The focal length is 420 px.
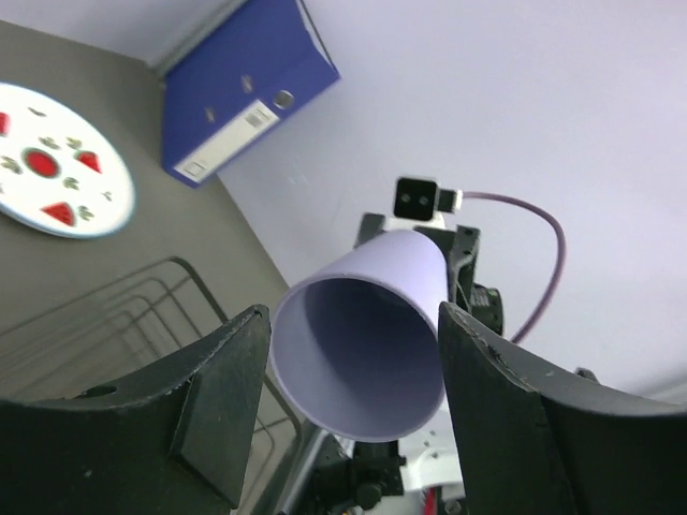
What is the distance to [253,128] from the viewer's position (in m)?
0.66

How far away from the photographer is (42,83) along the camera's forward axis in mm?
552

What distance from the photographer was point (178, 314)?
56.0cm

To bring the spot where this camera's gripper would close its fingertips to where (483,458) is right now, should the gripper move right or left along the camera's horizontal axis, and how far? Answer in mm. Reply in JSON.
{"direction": "right", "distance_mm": 30}

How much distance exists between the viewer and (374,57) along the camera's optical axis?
2.414 feet

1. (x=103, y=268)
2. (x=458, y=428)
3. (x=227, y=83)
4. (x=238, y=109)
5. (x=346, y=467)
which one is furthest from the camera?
(x=227, y=83)

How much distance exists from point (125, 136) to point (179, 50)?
26.3 cm

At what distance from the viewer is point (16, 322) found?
38.5cm

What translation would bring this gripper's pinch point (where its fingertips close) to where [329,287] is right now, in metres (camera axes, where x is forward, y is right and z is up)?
(0.092, -0.012, 0.003)

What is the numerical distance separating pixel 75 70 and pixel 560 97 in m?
0.77

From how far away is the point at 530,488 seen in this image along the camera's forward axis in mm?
71

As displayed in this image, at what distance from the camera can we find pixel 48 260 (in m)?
0.44

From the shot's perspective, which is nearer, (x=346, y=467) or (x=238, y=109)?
(x=346, y=467)

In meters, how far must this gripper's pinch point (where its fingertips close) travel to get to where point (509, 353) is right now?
0.07

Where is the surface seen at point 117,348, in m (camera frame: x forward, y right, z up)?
(0.459, -0.255, -0.099)

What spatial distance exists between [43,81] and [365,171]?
0.50 metres

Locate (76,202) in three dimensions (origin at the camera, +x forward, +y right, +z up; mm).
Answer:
(497, -326, 67)

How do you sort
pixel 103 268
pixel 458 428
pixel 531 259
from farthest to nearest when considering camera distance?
1. pixel 531 259
2. pixel 103 268
3. pixel 458 428

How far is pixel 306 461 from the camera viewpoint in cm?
61.2

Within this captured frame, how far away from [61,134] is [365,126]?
47.0 cm

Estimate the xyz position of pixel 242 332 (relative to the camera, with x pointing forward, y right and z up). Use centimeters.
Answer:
(11.5, -2.9, -2.0)

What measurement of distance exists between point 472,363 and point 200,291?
1.881ft

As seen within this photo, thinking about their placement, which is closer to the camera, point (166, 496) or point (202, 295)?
point (166, 496)

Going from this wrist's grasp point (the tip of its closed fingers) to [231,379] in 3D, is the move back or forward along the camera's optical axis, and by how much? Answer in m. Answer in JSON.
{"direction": "back", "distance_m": 0.045}

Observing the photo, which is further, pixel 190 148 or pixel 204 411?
pixel 190 148

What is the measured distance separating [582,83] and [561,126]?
0.07m

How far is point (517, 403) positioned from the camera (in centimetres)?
7.4
